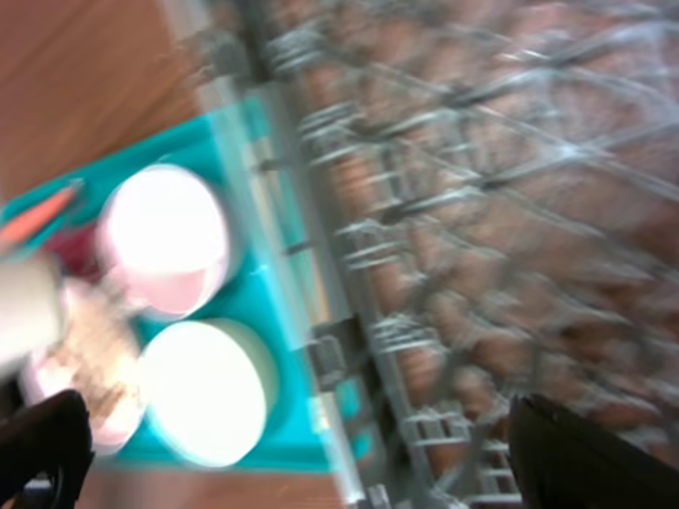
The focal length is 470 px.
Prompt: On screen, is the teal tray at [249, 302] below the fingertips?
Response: no

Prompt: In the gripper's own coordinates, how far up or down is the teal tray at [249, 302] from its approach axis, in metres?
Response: down 0.143

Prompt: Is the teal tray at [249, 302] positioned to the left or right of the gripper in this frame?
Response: left

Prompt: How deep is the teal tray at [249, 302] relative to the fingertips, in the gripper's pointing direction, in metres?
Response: 0.276

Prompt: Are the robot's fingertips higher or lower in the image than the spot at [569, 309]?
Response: lower

